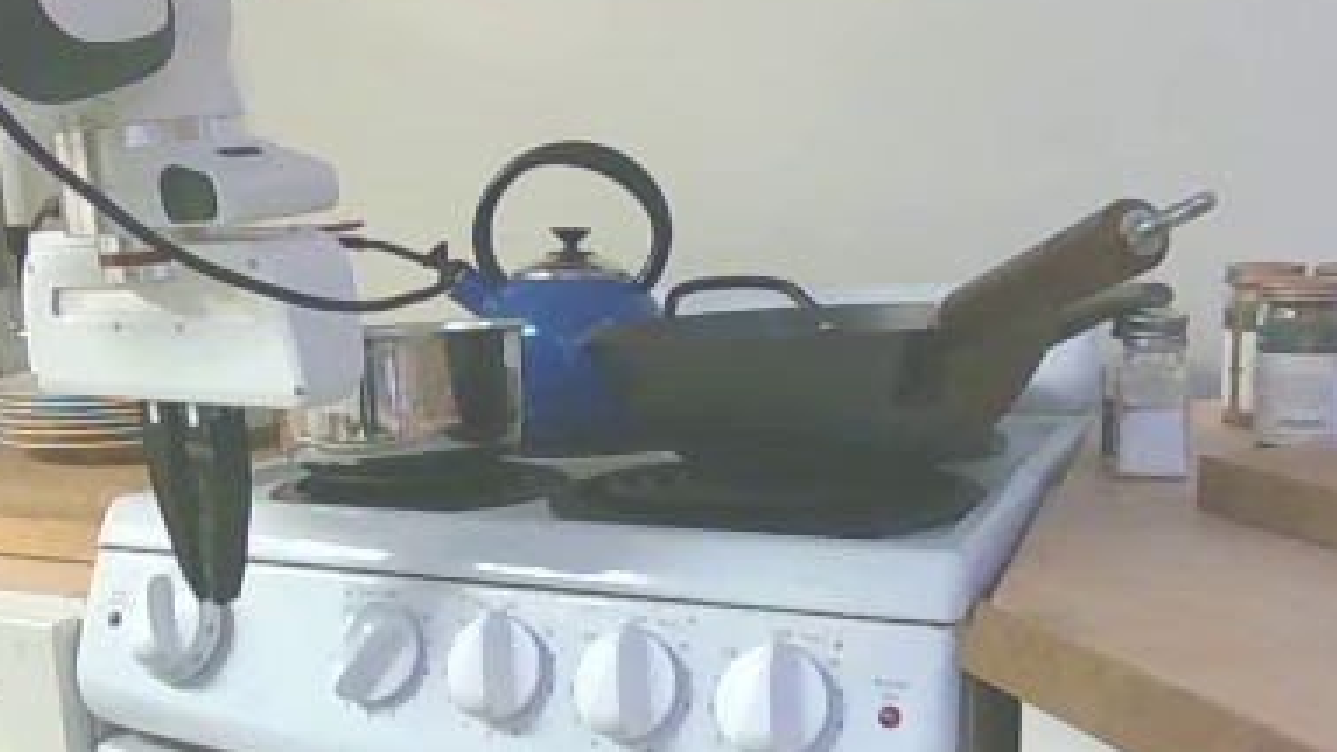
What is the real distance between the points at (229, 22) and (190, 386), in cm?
16.1
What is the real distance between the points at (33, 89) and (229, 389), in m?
0.152
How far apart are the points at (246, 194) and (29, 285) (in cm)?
17.4
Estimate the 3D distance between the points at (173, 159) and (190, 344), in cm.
8.2
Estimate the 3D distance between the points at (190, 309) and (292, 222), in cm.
6.7
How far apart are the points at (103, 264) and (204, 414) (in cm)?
8.0
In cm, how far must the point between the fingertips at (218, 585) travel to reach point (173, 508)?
4.3
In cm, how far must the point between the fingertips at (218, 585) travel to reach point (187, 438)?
7.7
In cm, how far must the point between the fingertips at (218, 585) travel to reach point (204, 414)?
9.1
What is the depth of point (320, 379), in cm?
57.6
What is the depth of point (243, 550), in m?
0.661
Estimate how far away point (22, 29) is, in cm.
49.6
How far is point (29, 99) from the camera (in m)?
0.515
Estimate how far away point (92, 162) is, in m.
0.588
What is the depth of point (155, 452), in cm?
65.4
